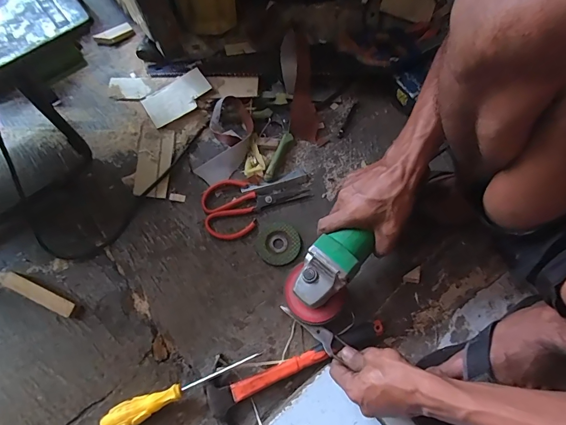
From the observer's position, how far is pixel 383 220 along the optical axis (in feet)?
1.438

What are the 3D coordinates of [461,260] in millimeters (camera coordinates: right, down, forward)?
(280, 75, 560)

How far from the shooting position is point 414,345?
0.515 m

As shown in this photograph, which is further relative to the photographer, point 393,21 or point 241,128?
point 393,21

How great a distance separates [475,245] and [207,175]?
1.464 feet

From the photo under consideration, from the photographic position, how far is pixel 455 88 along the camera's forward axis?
28.2cm

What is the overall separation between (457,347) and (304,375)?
0.715ft

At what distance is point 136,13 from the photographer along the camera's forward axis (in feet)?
1.981

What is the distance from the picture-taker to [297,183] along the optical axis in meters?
0.598

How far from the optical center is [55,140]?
61.1 cm

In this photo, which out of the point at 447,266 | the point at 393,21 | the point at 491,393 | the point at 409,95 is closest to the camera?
the point at 491,393

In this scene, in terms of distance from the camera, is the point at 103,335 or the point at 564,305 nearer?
the point at 564,305

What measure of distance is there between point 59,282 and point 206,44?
19.61 inches

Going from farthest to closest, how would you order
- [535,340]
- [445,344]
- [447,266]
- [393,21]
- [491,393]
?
[393,21] > [447,266] > [445,344] > [535,340] > [491,393]

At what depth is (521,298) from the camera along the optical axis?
527 millimetres

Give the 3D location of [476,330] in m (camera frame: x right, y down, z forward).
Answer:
(0.278, 0.169, 0.512)

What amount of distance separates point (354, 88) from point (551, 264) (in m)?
0.430

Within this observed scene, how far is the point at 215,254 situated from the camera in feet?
1.819

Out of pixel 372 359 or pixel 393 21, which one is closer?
pixel 372 359

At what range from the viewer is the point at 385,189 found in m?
0.431

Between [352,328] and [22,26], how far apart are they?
1.802ft

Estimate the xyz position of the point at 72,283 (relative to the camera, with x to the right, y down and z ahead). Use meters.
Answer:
(-0.314, 0.106, 0.532)

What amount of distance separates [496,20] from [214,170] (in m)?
0.456
